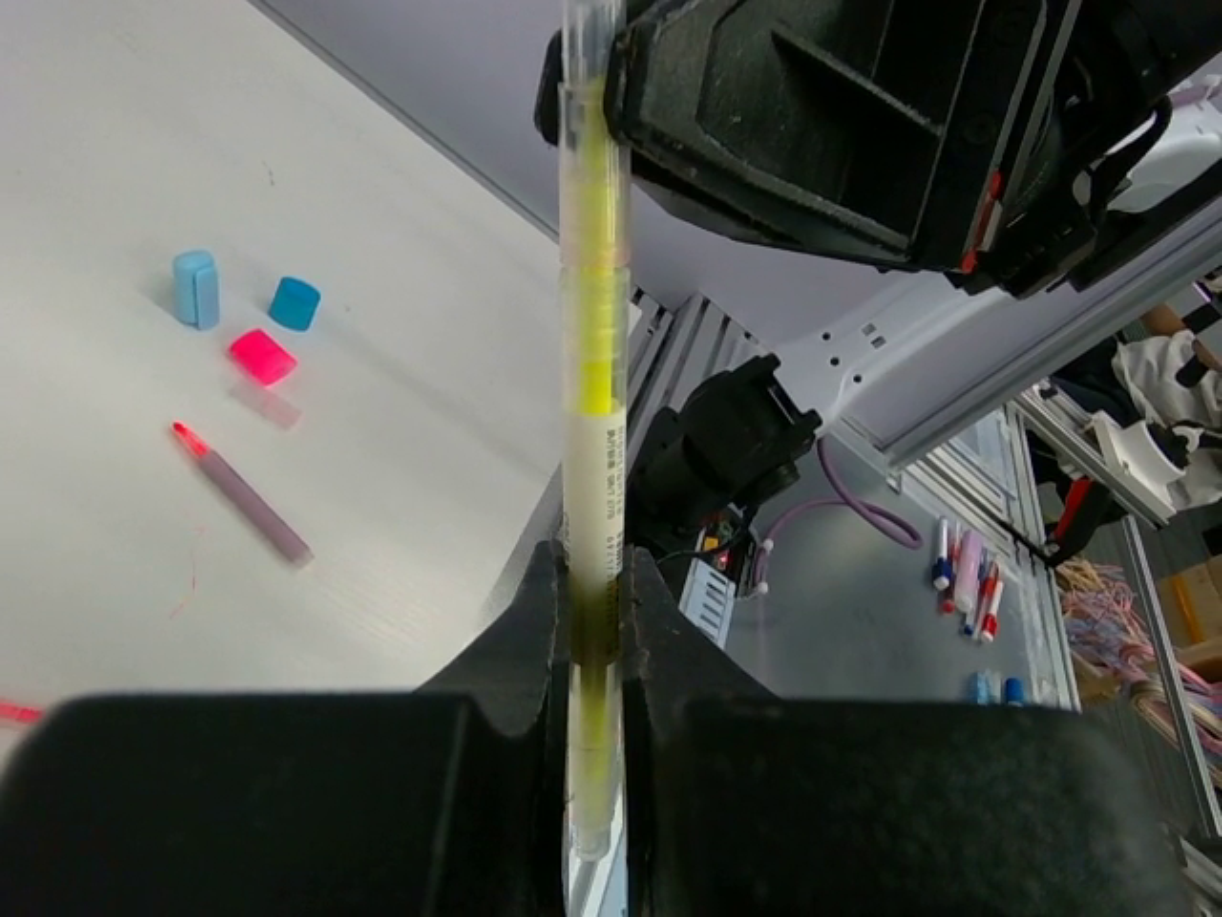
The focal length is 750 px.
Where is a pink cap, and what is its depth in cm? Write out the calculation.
Position in the image: (252, 352)
Opposite edges: (239, 338), (283, 375)
Size in pixels = sqrt((283 - 239)^2 + (375 - 338)^2) = 57 px
Real size ≈ 3.4 cm
Distance from the camera = focal length * real size / size in pixels = 750 * 3.4 / 57 = 44.7 cm
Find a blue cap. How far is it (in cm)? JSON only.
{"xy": [294, 304], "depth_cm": 47.2}
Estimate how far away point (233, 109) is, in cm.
56.8
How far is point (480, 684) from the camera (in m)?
0.079
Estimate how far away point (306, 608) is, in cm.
39.5
